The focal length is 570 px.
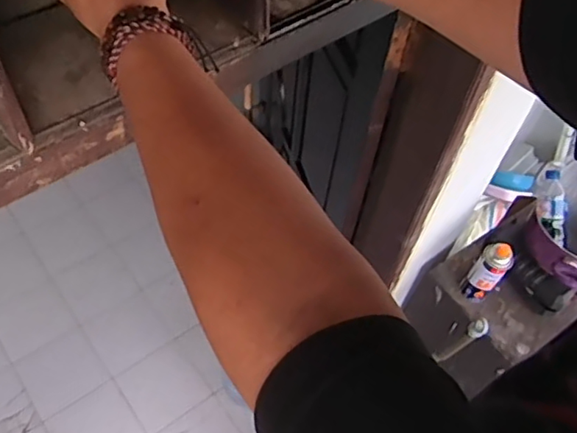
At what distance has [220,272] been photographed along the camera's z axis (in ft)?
0.795

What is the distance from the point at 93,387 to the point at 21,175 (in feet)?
6.928

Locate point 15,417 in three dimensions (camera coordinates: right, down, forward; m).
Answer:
(-1.028, 0.754, 2.145)

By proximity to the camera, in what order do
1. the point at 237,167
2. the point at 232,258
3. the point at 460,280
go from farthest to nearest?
the point at 460,280 → the point at 237,167 → the point at 232,258

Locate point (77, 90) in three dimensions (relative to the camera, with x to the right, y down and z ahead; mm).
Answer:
(-156, -93, 422)

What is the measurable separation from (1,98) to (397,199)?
2.980 ft

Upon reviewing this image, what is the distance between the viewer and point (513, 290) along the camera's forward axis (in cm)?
144.1

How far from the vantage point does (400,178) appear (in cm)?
113.9

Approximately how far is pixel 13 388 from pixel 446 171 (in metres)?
1.932

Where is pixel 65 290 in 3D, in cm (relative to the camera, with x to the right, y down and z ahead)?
(-92.9, 30.8, 237.2)

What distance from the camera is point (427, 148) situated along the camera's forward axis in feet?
3.548

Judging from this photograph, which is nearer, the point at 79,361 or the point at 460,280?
the point at 460,280

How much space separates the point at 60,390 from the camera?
226.9 centimetres

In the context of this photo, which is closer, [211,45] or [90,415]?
[211,45]

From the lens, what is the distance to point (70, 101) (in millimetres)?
414

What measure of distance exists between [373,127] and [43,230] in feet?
5.778

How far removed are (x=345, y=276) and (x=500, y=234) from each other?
1.369 metres

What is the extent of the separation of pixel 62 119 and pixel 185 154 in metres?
0.171

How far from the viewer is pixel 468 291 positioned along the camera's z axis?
1426 mm

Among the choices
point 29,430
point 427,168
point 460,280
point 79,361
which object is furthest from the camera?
point 79,361

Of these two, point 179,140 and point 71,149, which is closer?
point 179,140

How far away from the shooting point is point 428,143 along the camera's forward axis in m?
1.074

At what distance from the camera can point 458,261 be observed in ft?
4.802
